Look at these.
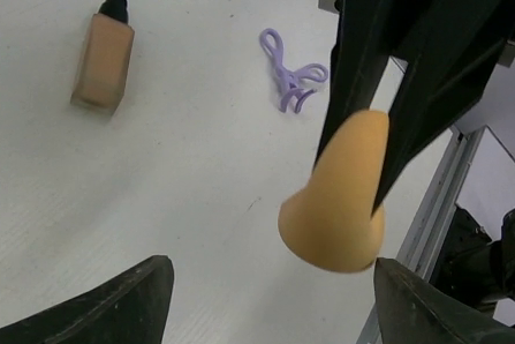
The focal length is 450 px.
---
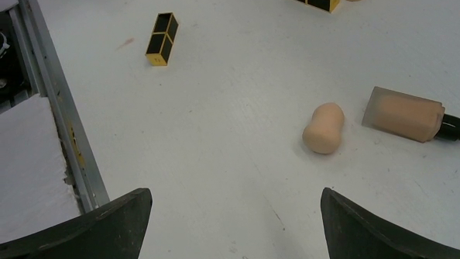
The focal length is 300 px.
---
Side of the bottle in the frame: right.
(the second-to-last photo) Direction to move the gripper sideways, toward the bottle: left.
